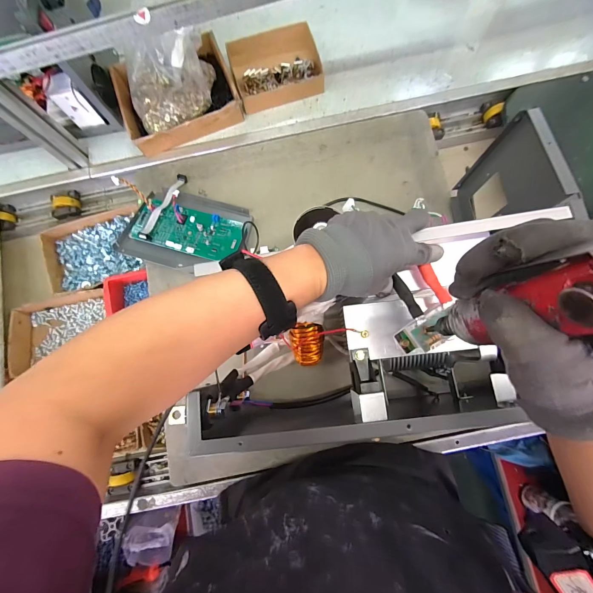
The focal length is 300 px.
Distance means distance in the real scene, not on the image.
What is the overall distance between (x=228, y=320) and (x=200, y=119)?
51.5 centimetres

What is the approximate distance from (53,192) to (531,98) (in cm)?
97.6

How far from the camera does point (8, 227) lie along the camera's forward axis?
0.636 meters

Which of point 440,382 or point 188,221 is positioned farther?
point 188,221

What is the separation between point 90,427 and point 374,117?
669 mm

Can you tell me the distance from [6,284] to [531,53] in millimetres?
1193

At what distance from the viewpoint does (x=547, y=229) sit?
6.01 inches

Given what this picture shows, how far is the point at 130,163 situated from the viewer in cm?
61.9

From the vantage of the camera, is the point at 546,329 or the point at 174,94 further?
the point at 174,94

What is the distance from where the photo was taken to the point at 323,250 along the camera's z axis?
26.3 centimetres

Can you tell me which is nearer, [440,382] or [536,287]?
[536,287]

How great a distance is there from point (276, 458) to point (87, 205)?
65.1cm

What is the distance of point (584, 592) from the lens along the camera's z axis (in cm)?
20.7

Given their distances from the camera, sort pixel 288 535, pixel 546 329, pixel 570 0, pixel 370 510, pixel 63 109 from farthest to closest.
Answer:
pixel 570 0, pixel 63 109, pixel 370 510, pixel 288 535, pixel 546 329

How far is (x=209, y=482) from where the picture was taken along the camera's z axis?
0.517 meters

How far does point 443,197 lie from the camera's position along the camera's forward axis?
0.576m

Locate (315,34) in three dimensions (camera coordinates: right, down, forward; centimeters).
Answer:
(4.0, -55.5, 64.4)

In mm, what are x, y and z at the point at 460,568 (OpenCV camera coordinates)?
(105, 175, 196)

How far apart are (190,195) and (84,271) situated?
281 millimetres

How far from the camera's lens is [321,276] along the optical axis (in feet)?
0.839

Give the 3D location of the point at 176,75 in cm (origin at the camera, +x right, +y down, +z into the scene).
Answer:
(-21.7, -40.0, 54.9)

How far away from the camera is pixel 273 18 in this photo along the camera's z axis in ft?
2.161

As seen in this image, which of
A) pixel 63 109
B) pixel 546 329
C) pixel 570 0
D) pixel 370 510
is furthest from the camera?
pixel 570 0
